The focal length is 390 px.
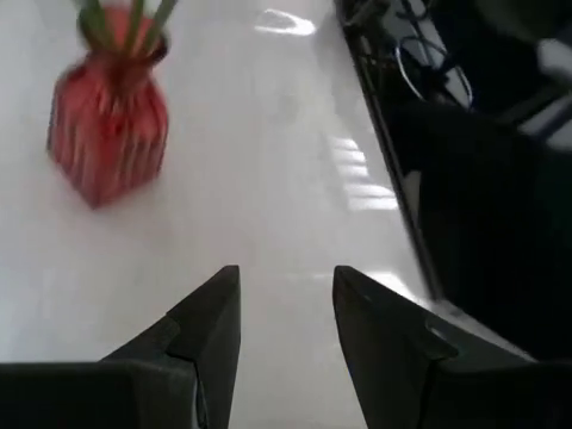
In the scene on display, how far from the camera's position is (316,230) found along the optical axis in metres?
0.31

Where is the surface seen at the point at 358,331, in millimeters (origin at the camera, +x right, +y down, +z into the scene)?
(16, 26, 88)

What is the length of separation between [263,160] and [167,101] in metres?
0.09

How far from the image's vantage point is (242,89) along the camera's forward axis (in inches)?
12.87

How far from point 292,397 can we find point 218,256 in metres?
0.10

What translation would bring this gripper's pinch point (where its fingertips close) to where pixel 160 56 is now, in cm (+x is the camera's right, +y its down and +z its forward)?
(-5.6, -9.0, 5.6)

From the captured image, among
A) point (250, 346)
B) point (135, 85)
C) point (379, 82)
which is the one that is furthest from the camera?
point (379, 82)

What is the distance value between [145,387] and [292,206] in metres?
0.27

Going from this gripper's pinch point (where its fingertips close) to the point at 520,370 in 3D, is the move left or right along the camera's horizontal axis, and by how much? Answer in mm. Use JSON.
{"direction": "right", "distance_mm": 25}

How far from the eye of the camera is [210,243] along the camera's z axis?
25.7cm

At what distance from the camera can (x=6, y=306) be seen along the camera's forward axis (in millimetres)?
183

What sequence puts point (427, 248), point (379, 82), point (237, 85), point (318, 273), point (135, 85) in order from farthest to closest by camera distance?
point (379, 82) > point (427, 248) > point (237, 85) > point (318, 273) > point (135, 85)

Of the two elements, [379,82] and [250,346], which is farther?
[379,82]

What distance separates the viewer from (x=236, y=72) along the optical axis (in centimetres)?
33.1

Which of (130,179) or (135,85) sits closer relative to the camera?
(135,85)

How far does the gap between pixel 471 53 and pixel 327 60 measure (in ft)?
6.70

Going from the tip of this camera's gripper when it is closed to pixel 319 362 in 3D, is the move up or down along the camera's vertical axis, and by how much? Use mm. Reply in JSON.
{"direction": "down", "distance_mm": 77}

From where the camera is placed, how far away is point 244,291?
0.837 feet

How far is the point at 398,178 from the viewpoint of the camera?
38.2 centimetres

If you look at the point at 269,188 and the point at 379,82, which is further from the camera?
the point at 379,82

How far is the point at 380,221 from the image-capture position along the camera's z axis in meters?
0.35

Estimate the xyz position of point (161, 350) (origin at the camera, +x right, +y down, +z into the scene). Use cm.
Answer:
(-2.0, 2.2, 5.9)

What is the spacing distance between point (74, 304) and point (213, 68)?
217 millimetres

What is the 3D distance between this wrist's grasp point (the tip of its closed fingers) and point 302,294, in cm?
16.7

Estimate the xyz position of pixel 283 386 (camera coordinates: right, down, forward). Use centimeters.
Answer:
(-0.2, 10.6, 23.6)

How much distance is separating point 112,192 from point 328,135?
208 millimetres

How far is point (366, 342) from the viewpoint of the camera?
83 mm
